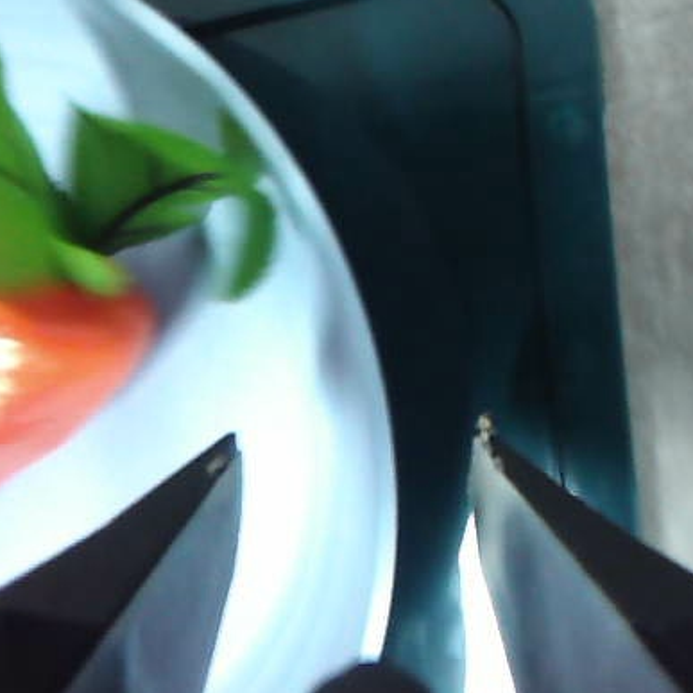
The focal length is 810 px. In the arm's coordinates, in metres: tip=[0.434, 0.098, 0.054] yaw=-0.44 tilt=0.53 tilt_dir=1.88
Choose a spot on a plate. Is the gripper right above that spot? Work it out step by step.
Plate: at (274, 367)
Going straight down, the gripper lands at: (395, 473)
Gap right in the image ≈ -0.031 m
Gap up in the image ≈ 0.015 m
Image right, in the arm's axes = (cos(yaw), sin(yaw)) = (cos(-0.44), sin(-0.44)) = (0.905, -0.426)
Image up, in the arm's axes = (-sin(yaw), cos(yaw)) = (0.426, 0.905)
Move = gap right × image right + gap up × image up = -0.031 × (0.905, -0.426) + 0.015 × (0.426, 0.905) = (-0.022, 0.027) m
Goal = tip + move = (0.434, 0.098) + (-0.022, 0.027) = (0.412, 0.125) m
Length of the move = √((-0.022)² + 0.027²) = 0.035 m
Lined up (within 0.02 m)? 0.035 ≥ 0.02, so no
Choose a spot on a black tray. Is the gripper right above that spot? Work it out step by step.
Black tray: at (418, 54)
Going straight down, the gripper lands at: (395, 473)
Gap right in the image ≈ -0.001 m
Gap up in the image ≈ 0.076 m
Image right, in the arm's axes = (cos(yaw), sin(yaw)) = (cos(-0.44), sin(-0.44)) = (0.905, -0.426)
Image up, in the arm's axes = (-sin(yaw), cos(yaw)) = (0.426, 0.905)
Move = gap right × image right + gap up × image up = -0.001 × (0.905, -0.426) + 0.076 × (0.426, 0.905) = (0.031, 0.069) m
Goal = tip + move = (0.434, 0.098) + (0.031, 0.069) = (0.465, 0.167) m
Length of the move = √(0.031² + 0.069²) = 0.076 m
Lined up (within 0.02 m)? 0.076 ≥ 0.02, so no
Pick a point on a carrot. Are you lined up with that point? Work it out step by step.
Carrot: at (24, 328)
Going straight down, the gripper lands at: (395, 473)
Gap right in the image ≈ -0.061 m
Gap up in the image ≈ 0.024 m
Image right, in the arm's axes = (cos(yaw), sin(yaw)) = (cos(-0.44), sin(-0.44)) = (0.905, -0.426)
Image up, in the arm's axes = (-sin(yaw), cos(yaw)) = (0.426, 0.905)
Move = gap right × image right + gap up × image up = -0.061 × (0.905, -0.426) + 0.024 × (0.426, 0.905) = (-0.045, 0.048) m
Goal = tip + move = (0.434, 0.098) + (-0.045, 0.048) = (0.389, 0.146) m
Length of the move = √((-0.045)² + 0.048²) = 0.066 m
Lined up (within 0.02 m)? 0.066 ≥ 0.02, so no
